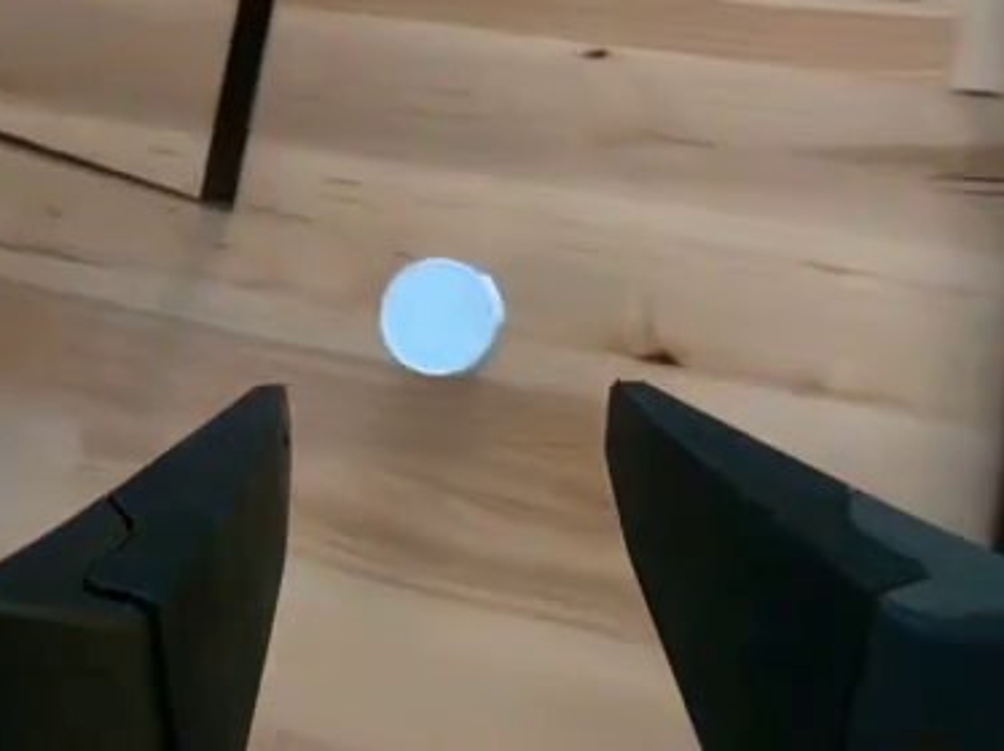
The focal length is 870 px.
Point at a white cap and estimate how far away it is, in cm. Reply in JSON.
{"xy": [444, 307], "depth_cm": 19.6}
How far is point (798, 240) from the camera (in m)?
0.25
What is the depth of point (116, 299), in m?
0.28
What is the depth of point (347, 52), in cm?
27.0
